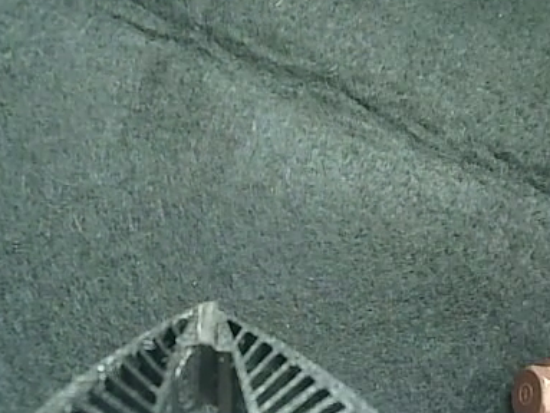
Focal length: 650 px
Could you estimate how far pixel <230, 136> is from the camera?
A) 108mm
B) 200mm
B)
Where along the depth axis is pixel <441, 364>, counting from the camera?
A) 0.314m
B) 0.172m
B)
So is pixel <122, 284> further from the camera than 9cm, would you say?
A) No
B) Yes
B)
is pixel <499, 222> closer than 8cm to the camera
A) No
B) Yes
A)
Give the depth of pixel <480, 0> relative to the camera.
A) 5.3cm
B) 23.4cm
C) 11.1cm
B)
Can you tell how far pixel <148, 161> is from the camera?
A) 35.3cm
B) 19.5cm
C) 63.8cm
B)
